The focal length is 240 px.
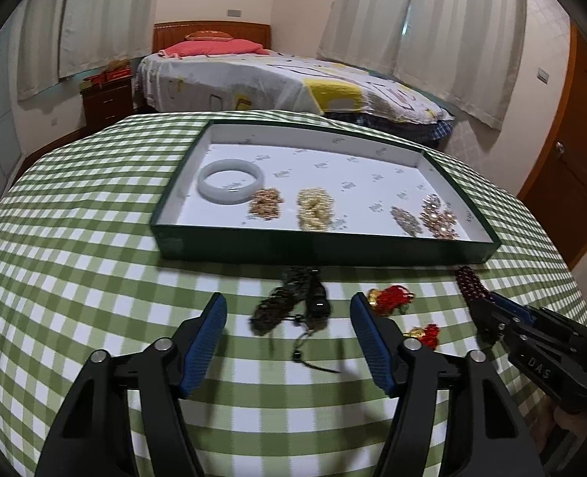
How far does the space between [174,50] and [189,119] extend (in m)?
1.803

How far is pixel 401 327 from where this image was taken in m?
0.147

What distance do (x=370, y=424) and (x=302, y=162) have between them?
0.891 feet

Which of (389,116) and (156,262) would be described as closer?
(156,262)

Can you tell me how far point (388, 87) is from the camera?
3.349 feet

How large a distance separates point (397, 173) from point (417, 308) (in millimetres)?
219

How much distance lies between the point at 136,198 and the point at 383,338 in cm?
23.6

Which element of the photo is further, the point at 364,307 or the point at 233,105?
the point at 233,105

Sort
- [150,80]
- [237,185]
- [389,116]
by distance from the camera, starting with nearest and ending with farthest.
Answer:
[237,185] → [389,116] → [150,80]

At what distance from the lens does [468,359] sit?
0.059m

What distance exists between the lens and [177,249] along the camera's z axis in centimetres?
14.9

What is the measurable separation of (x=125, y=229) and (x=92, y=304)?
75 millimetres

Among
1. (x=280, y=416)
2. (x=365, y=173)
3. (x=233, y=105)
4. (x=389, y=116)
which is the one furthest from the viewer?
(x=389, y=116)

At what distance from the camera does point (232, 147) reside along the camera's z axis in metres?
0.288

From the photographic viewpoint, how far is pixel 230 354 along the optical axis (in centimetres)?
12.0

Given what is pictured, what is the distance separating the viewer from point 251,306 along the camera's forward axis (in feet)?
0.474

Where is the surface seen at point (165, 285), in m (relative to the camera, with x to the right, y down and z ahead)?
(-0.086, 0.032, 0.142)

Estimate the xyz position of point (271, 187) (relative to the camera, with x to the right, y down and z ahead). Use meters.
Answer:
(-0.022, -0.051, 0.235)

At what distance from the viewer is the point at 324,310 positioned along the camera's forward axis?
0.138 m

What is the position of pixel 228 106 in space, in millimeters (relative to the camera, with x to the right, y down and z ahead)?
(-208, -431, 671)

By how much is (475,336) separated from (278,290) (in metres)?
0.171

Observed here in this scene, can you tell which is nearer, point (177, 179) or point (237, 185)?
point (177, 179)

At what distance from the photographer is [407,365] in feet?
0.216
